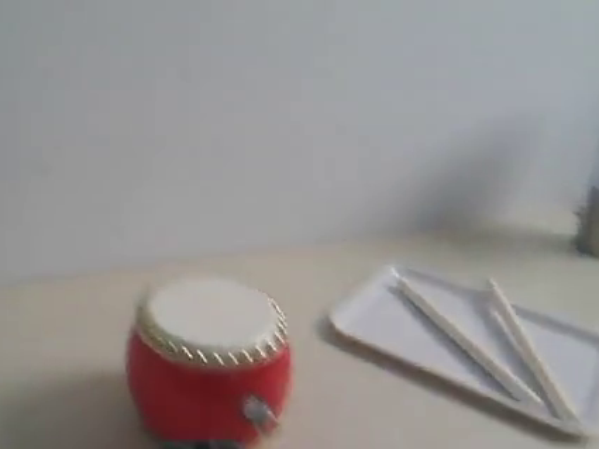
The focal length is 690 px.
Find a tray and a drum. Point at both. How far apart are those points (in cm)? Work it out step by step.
Tray: pixel (595, 382), depth ≈ 67.5 cm
Drum: pixel (207, 359), depth ≈ 49.7 cm
Gap in the image plane ≈ 37.7 cm
Depth gap = 67.5 − 49.7 = 17.8 cm
Straight-line distance = √(gap in the image plane² + depth gap²) = √(37.7² + 17.8²) = 41.7 cm
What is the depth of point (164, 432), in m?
0.549
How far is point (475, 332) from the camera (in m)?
0.733
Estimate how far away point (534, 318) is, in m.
0.760
